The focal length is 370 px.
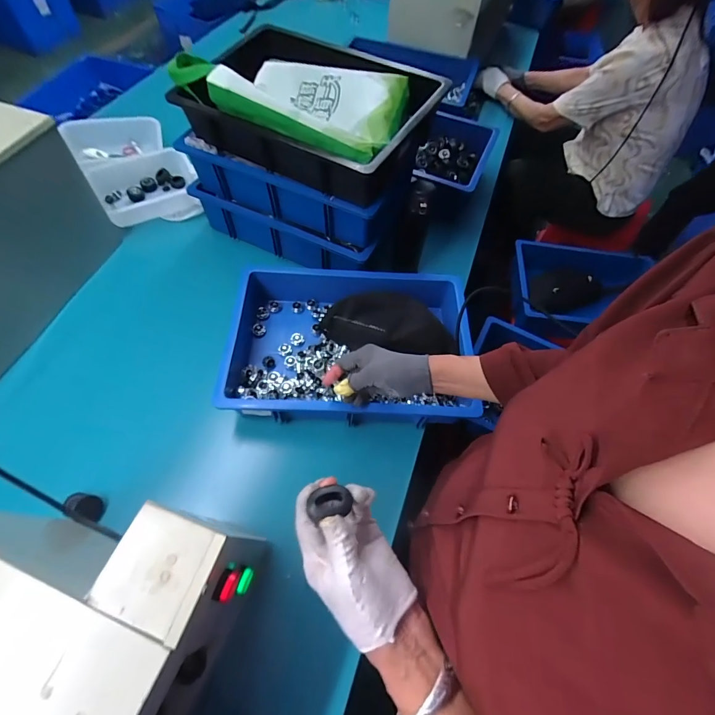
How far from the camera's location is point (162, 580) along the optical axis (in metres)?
0.309

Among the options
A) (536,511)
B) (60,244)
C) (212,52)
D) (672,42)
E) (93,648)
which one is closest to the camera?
(536,511)

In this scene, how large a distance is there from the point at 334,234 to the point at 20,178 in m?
0.573

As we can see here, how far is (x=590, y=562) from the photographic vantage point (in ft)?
0.622

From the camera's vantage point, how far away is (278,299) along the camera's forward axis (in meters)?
0.787

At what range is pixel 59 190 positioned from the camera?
0.710 meters

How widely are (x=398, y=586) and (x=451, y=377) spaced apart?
0.903 ft

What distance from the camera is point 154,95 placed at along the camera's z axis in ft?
3.388

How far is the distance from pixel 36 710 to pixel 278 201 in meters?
0.733

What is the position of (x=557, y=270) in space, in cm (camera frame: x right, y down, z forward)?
(63.2, -27.4, 115.3)

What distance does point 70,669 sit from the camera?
0.278 metres

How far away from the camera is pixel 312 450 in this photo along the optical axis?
2.305 ft

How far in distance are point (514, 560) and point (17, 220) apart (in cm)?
96.0

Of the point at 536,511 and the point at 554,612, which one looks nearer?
the point at 554,612

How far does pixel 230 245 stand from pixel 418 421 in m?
0.610

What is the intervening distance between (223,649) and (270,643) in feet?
0.207

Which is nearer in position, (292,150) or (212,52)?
(292,150)

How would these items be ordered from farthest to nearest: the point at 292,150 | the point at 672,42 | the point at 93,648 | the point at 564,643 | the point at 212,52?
the point at 212,52 → the point at 672,42 → the point at 292,150 → the point at 93,648 → the point at 564,643

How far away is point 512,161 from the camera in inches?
48.04

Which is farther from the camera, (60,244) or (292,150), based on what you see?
(60,244)

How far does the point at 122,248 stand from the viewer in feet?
2.801

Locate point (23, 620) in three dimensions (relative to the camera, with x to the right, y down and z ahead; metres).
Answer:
(-0.264, 0.208, 0.289)

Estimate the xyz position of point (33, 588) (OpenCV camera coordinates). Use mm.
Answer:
(-267, 190, 301)
